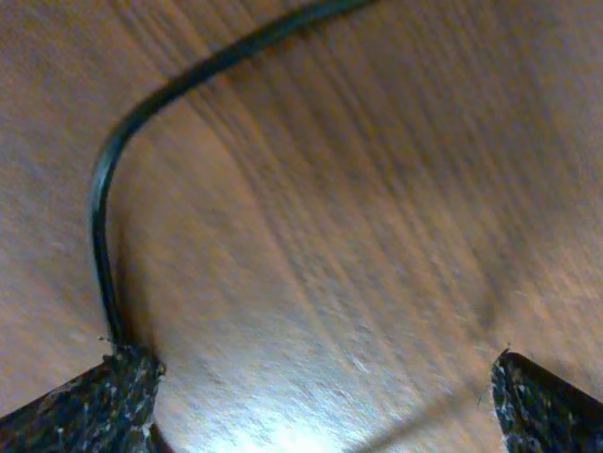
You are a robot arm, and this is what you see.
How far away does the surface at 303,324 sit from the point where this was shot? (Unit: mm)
about 101 millimeters

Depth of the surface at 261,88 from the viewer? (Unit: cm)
about 8.8 centimeters

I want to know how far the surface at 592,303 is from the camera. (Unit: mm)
about 102 millimeters

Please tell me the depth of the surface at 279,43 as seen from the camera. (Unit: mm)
about 86 millimeters

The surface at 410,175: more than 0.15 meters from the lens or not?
no

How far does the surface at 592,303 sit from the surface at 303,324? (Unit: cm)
about 7.7 centimeters

